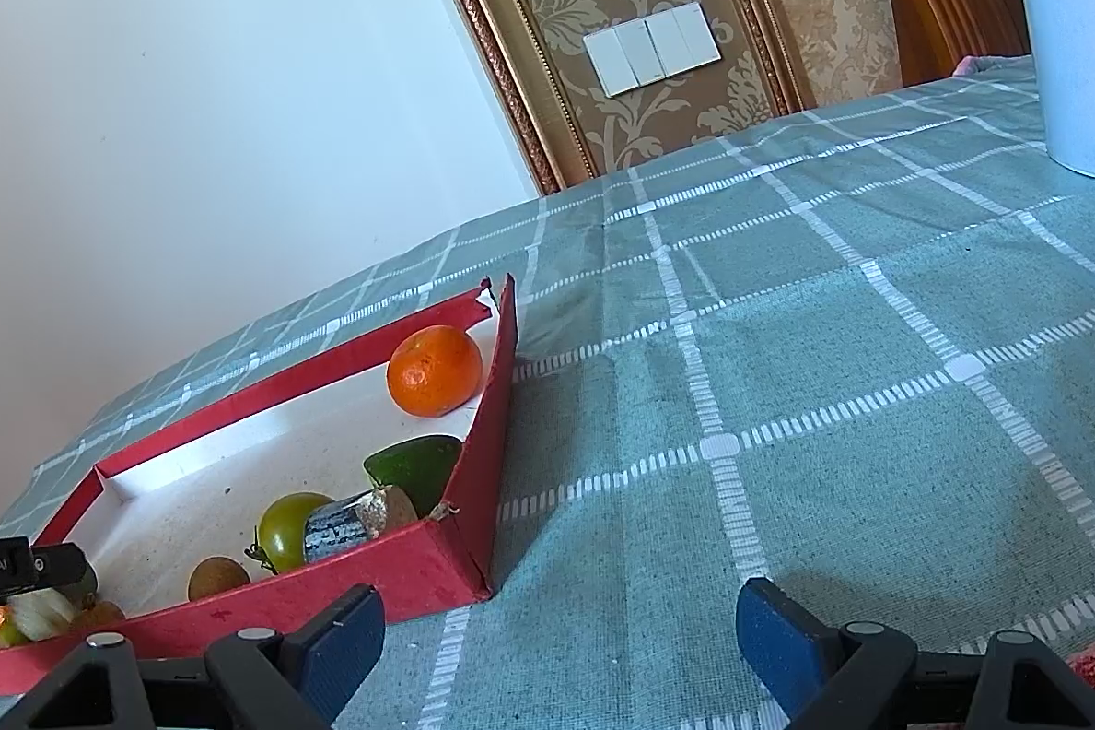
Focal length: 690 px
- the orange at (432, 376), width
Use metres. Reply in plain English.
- Just about 0.046 meters.
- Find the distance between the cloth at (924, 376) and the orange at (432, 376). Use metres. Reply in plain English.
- That's roughly 0.205 meters.
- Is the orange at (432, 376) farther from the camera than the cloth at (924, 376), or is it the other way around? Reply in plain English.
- Probably the orange.
